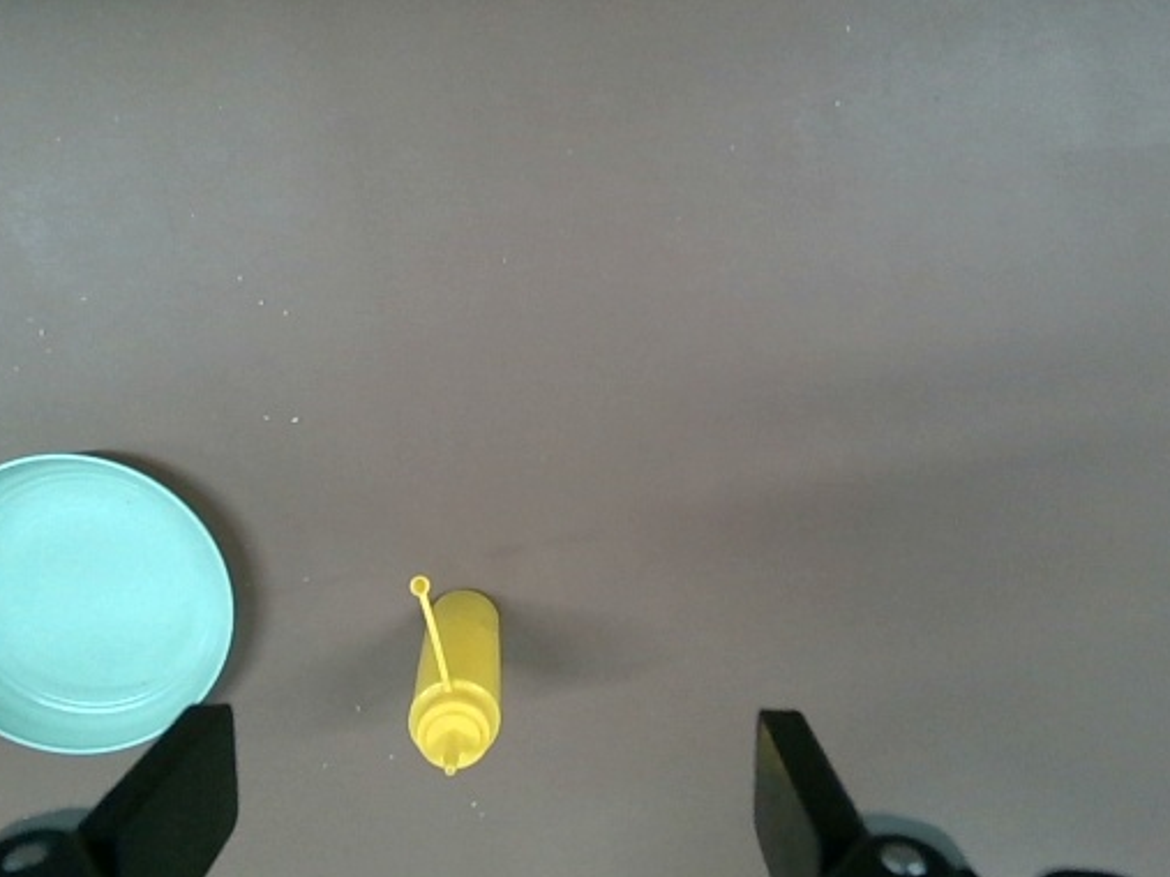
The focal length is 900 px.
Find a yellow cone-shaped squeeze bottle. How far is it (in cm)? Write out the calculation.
Location: (458, 679)
Endpoints: (419, 675), (500, 677)
Size in the image = sqrt((500 - 419)^2 + (677 - 675)^2) = 81 px
Actual size ≈ 4.4 cm
Distance from the camera = focal length * actual size / size in the image = 900 * 4.4 / 81 = 48.9 cm
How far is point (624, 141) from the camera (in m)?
0.559
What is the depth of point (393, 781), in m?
0.616
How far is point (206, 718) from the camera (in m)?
0.141
